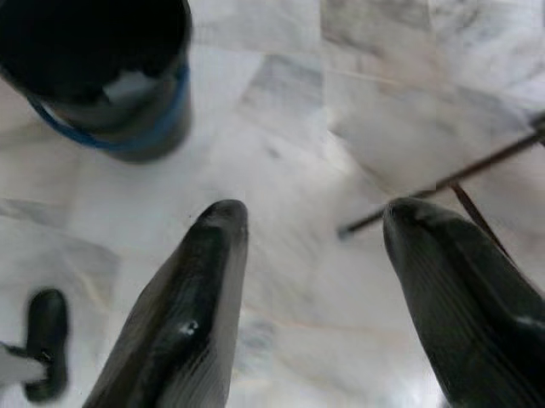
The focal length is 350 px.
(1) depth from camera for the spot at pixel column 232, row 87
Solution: 0.816 meters
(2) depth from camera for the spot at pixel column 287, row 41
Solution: 0.864 meters
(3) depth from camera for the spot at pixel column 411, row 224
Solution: 0.080 meters
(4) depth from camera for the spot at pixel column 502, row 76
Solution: 0.902 meters
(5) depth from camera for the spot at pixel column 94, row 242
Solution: 0.700 meters
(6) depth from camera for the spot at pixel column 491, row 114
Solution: 0.878 meters
